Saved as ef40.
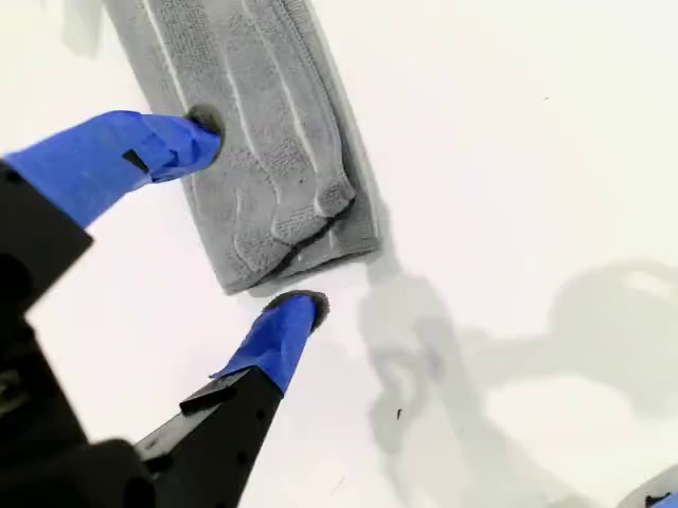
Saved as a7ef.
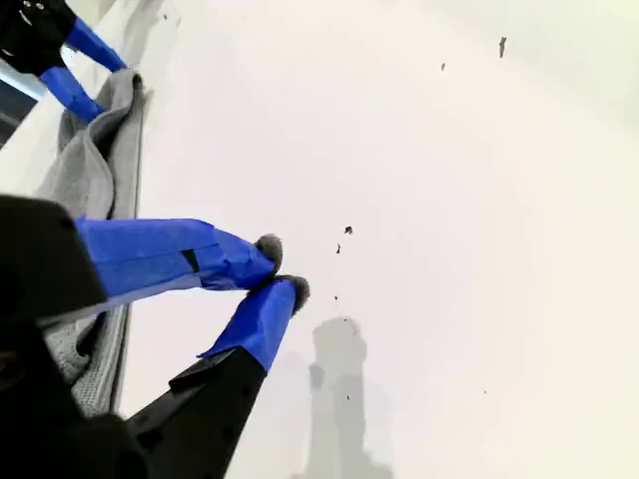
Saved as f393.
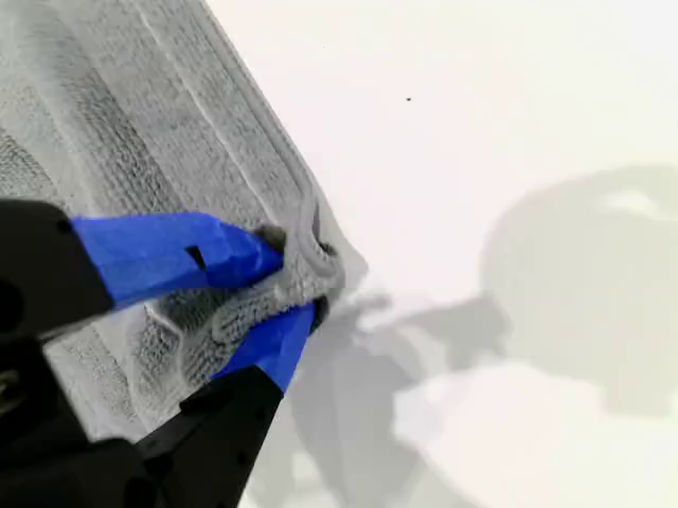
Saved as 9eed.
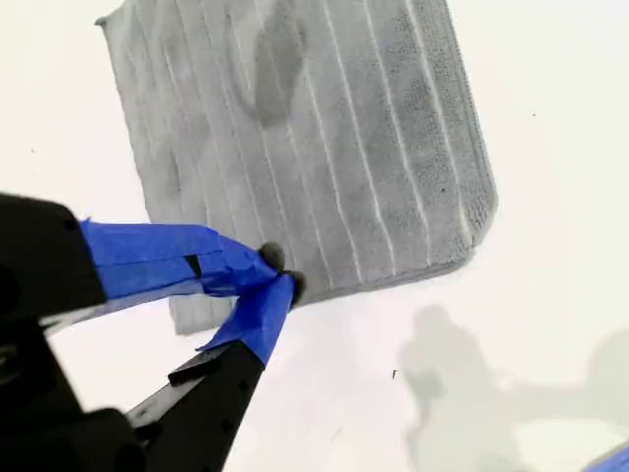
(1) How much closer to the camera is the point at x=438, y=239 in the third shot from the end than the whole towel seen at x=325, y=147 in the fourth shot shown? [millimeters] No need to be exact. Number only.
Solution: 139
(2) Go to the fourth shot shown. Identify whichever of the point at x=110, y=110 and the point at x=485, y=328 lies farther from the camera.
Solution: point at x=110, y=110
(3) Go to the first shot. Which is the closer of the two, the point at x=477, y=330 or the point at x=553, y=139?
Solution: point at x=553, y=139
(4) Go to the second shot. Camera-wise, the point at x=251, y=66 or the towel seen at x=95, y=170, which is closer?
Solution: point at x=251, y=66
